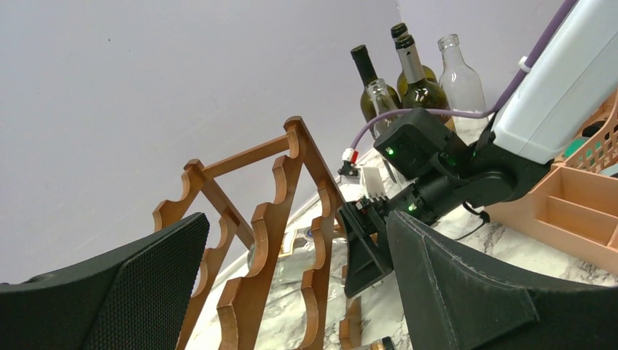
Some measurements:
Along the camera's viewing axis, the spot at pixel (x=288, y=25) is 671 millimetres out.
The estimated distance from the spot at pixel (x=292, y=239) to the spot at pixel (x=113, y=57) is 430 millimetres.
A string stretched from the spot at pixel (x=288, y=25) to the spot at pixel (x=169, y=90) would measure 285 millimetres.
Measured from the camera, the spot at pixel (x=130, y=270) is 84 millimetres away.
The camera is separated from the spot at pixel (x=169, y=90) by 577 millimetres.
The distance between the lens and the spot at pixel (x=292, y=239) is 561 millimetres.
